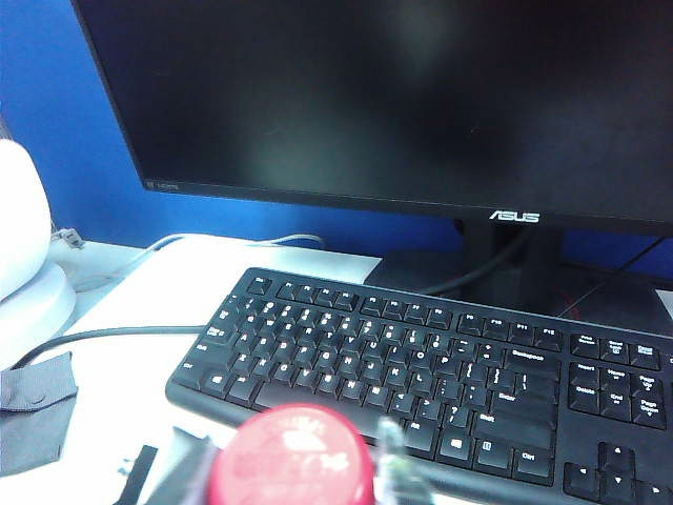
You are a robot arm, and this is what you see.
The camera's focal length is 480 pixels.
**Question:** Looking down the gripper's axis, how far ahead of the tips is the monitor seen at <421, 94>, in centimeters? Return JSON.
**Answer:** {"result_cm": 23.5}

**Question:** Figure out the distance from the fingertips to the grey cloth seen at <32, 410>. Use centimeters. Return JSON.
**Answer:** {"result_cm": 38.2}

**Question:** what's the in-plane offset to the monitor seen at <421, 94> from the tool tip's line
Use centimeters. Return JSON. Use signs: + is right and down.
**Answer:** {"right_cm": 5.2, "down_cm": -1.1}

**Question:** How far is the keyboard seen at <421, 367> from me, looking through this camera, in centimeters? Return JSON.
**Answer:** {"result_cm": 35.9}

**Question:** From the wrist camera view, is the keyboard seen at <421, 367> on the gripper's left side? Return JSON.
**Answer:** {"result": false}

